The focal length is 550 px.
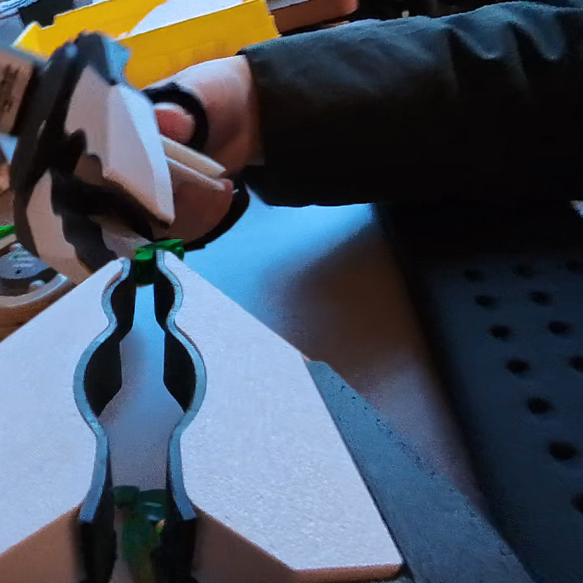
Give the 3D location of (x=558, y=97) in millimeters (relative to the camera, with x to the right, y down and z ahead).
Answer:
(133, -103, 347)

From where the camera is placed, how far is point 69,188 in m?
0.209

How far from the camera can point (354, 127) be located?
334 millimetres

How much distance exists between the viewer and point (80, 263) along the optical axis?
0.167 m

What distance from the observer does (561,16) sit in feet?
1.157

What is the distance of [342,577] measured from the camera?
6.6cm

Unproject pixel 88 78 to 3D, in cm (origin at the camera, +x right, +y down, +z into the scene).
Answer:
(-8.0, -8.4, 20.4)

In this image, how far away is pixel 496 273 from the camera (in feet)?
1.048

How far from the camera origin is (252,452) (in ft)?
0.259

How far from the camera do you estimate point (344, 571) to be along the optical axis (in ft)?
0.218

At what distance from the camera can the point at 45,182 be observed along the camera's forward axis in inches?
8.27

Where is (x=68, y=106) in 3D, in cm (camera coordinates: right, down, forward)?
(-9.7, -8.0, 22.3)
